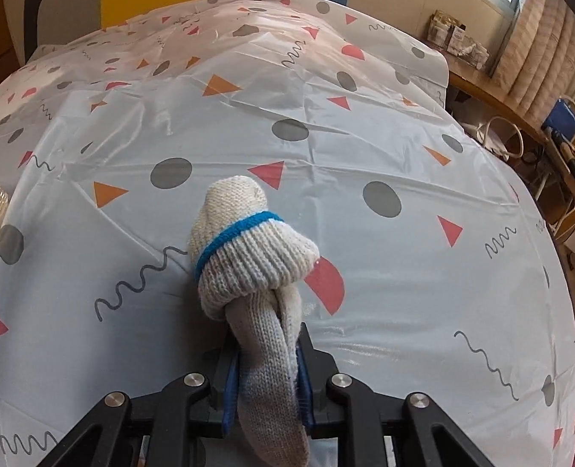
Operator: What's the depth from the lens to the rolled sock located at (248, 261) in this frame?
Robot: 9.0 centimeters
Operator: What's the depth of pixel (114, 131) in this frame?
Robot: 18.8 centimeters
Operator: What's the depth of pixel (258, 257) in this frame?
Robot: 9.1 centimeters
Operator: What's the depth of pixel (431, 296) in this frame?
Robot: 14.4 centimeters
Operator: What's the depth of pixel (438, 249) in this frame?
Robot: 16.5 centimeters
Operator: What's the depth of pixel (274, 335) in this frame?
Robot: 8.7 centimeters
